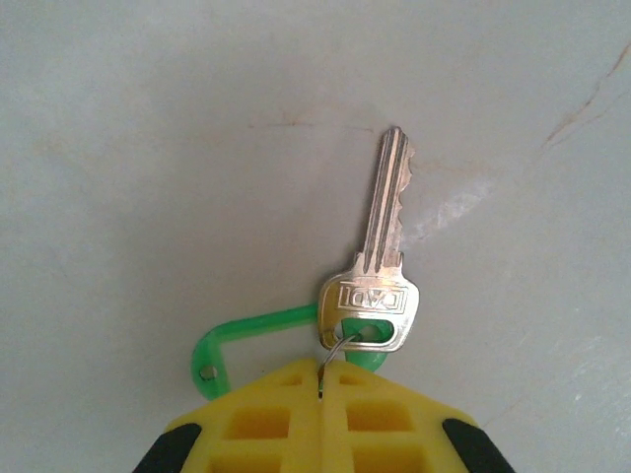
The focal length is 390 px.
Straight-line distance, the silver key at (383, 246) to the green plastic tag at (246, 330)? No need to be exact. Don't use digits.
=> Thirty-eight millimetres.
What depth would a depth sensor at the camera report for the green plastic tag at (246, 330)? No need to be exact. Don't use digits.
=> Ninety-one millimetres.
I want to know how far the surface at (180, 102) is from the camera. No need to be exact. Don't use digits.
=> Seventy-four millimetres.
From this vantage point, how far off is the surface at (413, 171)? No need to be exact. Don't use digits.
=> Eighty-eight millimetres.
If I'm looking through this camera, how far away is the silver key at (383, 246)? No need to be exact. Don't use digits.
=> Ninety-two millimetres.
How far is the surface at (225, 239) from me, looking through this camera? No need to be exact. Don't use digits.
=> Eighty-four millimetres.
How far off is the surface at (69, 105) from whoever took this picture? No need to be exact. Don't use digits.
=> Seventy millimetres.
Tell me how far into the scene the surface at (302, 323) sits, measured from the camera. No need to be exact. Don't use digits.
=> Ninety-four millimetres.
